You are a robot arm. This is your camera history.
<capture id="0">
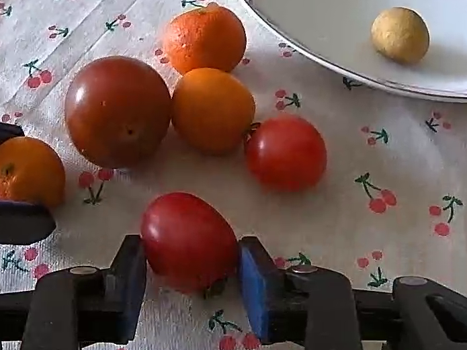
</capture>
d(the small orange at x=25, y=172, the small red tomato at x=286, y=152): 0.09 m
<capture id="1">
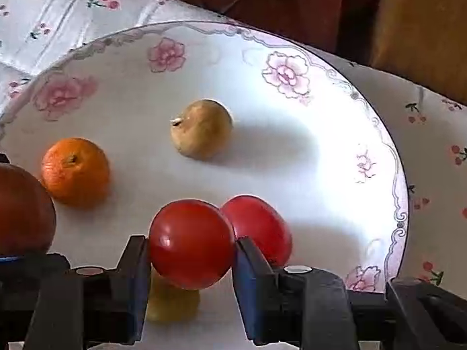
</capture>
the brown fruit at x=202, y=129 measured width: 0.03 m
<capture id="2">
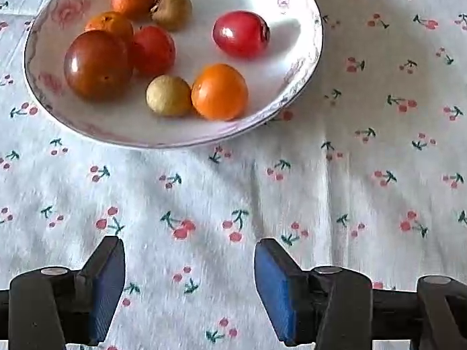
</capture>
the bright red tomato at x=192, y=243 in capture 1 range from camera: 0.14 m
